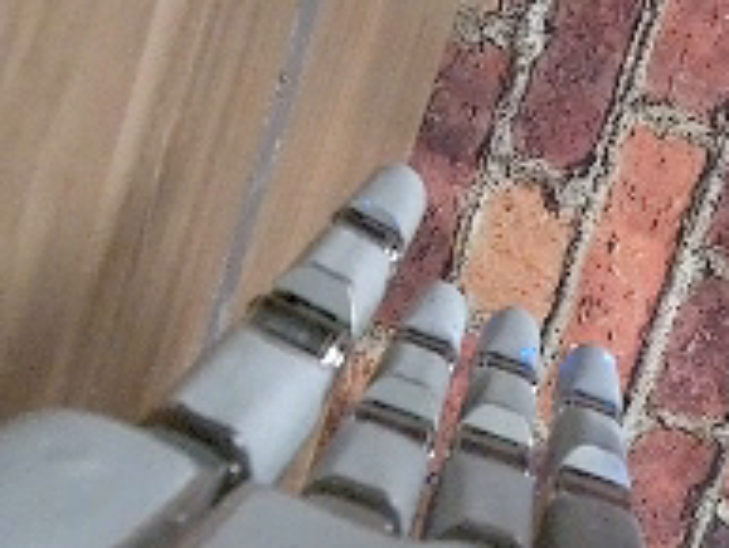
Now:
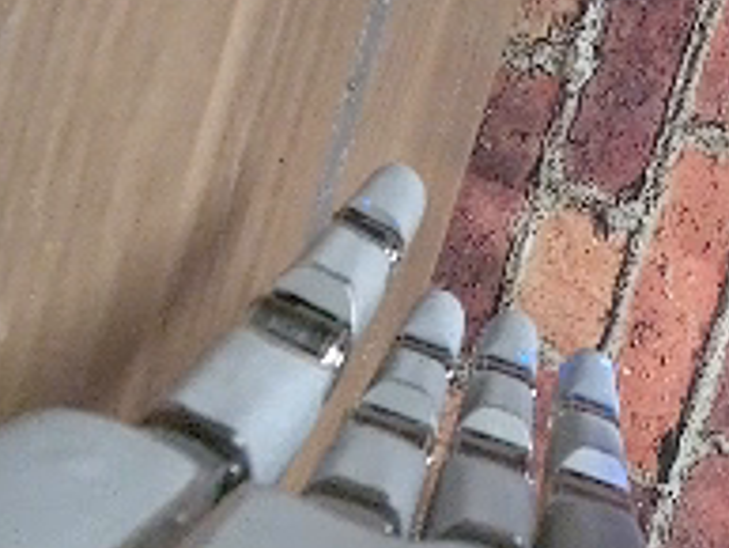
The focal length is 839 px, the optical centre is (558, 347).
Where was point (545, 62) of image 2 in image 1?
[496, 35]
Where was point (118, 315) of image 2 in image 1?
[37, 318]
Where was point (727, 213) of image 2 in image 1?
[675, 191]
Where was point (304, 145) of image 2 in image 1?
[232, 139]
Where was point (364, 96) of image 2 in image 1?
[298, 85]
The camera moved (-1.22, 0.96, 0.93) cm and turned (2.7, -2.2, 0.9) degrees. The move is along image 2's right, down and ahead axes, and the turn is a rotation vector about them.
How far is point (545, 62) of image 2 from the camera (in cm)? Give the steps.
Match in image 1: (496, 35)
Lens distortion: small, but non-square pixels can throw off triangulation
Depth by eye ≈ 51.8 cm
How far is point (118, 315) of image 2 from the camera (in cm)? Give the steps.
Match in image 1: (37, 318)
Lens distortion: small
With the camera's turn undone = (37, 318) rotated by (-2.7, 2.2, -0.9) degrees = (81, 366)
Disparity in y = 366 - 315 = 51 px
Pixels from centre = 366 - 347 = 19 px
Depth = (focal length * move down - pixels from centre * move ahead) / disparity = (839 * 0.96 - 19 * 0.93) / 51 = (805.44 - 17.67) / 51 = 787.77 / 51 = 15.4 cm
